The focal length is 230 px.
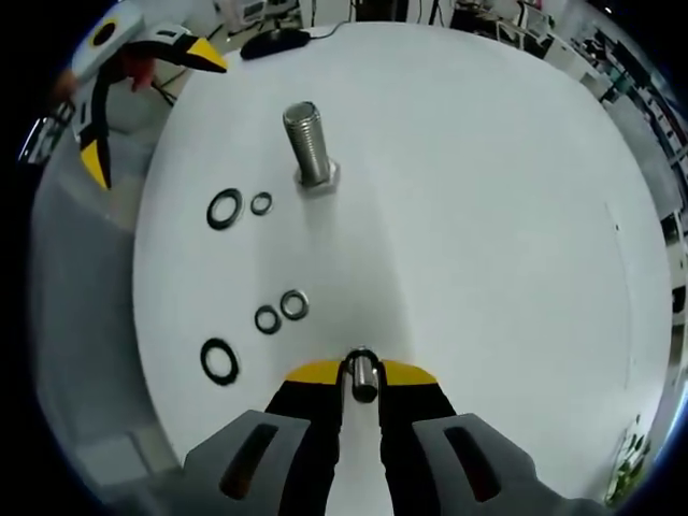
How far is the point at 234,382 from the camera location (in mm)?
128

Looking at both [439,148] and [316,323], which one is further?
[439,148]

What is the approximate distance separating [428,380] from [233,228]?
15.8 centimetres

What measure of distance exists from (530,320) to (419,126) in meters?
0.186

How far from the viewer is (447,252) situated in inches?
5.67

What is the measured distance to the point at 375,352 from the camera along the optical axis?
131mm

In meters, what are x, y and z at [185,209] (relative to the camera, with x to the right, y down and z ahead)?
(-0.149, -0.048, 0.160)

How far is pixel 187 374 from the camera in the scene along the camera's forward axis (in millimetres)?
129

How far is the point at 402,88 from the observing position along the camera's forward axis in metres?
0.185

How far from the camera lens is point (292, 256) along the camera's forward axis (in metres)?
0.147

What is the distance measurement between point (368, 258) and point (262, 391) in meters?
0.114

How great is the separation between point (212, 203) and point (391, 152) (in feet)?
0.498

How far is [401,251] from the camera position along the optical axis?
145 mm

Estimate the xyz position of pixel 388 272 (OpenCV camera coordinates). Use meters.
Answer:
(0.023, 0.006, 0.142)

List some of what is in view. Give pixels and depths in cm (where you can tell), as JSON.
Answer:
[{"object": "table", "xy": [484, 214], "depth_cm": 15.0}, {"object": "small bolt", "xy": [362, 371]}]

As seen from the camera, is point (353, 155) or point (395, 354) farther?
point (353, 155)

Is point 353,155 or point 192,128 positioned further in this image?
point 192,128

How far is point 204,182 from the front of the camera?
0.165 meters
